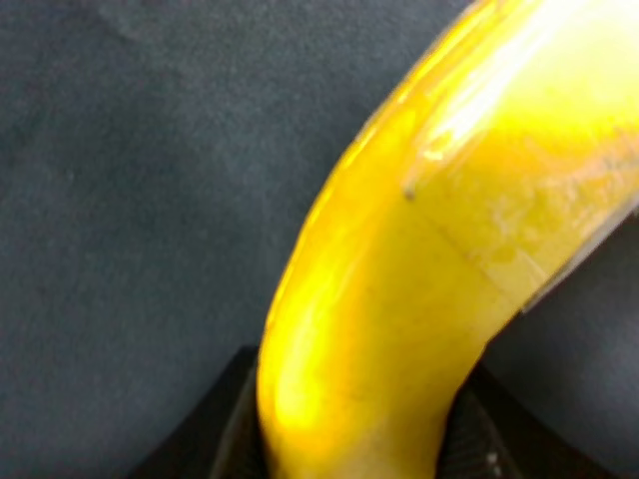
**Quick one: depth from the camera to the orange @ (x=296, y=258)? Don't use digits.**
Can't see any orange.

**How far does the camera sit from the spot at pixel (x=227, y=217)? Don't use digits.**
Eleven centimetres.

